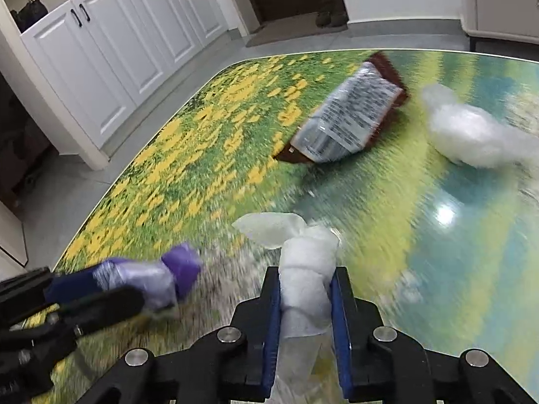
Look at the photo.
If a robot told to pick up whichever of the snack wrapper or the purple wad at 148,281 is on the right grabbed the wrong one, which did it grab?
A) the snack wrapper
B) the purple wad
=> B
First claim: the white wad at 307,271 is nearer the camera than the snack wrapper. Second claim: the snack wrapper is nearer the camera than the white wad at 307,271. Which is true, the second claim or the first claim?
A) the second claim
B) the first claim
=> B
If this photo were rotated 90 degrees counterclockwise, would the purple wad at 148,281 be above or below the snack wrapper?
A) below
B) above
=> A
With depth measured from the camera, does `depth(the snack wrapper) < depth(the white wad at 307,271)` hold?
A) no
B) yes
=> A
